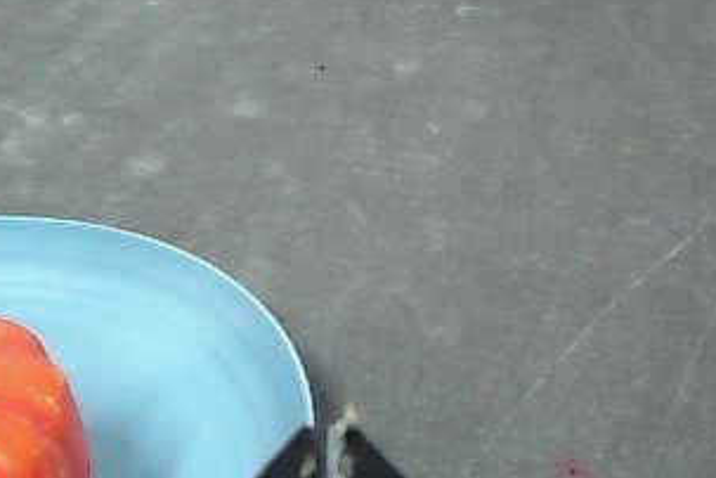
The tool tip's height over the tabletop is 0.119 m.
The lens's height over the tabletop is 0.215 m.
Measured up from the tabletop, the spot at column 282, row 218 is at 0.000 m.
